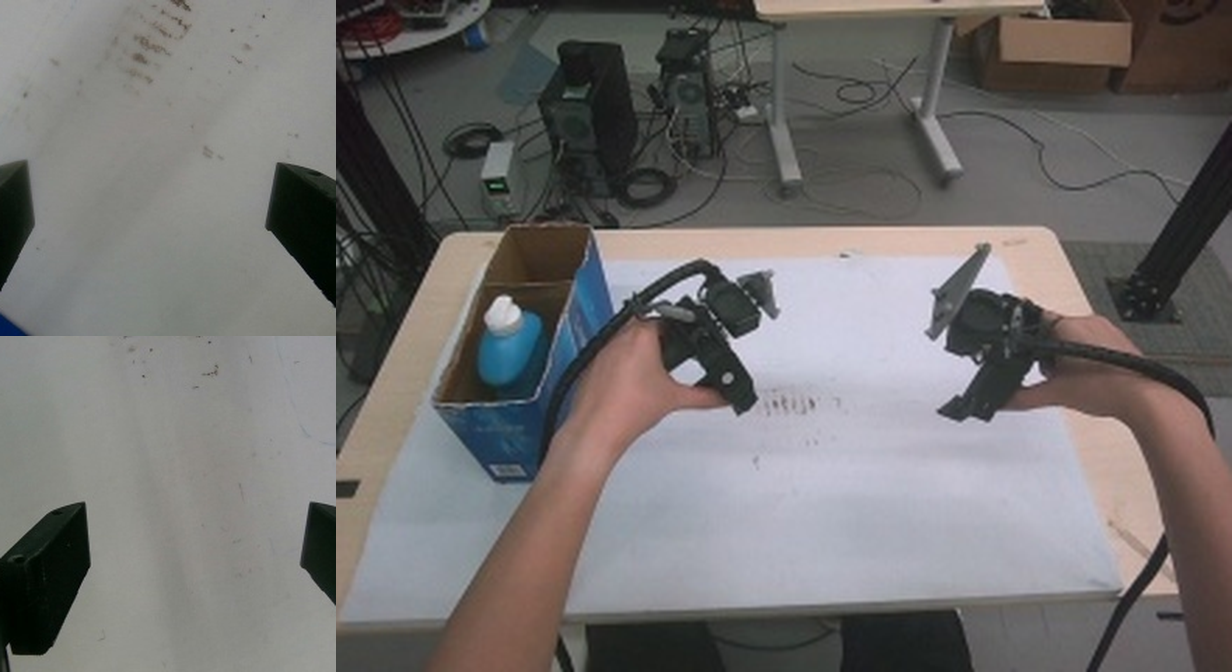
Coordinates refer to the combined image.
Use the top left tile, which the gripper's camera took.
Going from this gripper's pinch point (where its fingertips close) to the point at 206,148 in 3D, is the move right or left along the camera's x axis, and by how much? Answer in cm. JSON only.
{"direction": "right", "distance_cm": 3.3}

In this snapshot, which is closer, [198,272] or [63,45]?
[63,45]

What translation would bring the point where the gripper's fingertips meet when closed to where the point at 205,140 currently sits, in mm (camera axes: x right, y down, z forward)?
(32, -25, 103)

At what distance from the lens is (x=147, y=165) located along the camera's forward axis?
0.704ft

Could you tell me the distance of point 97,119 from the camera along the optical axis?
0.686ft

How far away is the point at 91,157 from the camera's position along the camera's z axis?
8.32 inches

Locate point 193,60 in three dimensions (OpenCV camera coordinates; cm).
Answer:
(1.7, -7.3, 21.0)

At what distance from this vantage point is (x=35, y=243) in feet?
0.702

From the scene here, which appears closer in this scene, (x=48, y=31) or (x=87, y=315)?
(x=48, y=31)

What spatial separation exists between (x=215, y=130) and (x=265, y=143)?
35 millimetres

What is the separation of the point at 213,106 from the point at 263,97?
0.111 ft

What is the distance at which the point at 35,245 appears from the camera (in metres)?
0.214

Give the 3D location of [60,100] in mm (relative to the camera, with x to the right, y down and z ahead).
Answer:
(-76, -48, 206)

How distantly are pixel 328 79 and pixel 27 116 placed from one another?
0.678 feet

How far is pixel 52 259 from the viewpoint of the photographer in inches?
8.51

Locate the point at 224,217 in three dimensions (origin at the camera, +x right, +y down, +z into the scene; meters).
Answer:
(0.039, 0.035, 0.222)

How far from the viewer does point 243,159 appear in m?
0.219

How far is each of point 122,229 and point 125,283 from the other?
1.63 inches

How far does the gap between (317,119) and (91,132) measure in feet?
0.501

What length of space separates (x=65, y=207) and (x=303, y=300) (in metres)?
0.183

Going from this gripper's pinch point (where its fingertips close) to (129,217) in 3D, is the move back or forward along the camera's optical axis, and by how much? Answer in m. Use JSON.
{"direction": "forward", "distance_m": 0.104}

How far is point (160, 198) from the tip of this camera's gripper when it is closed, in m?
0.106

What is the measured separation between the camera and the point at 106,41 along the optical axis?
205mm

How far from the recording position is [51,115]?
20.7 cm
